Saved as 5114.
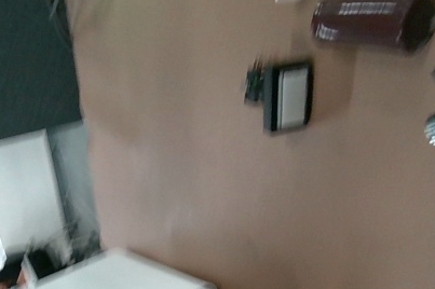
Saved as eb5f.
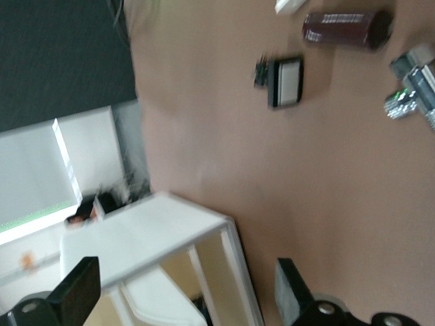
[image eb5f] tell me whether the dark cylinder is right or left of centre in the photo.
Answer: Right.
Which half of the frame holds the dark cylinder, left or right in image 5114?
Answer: Right.
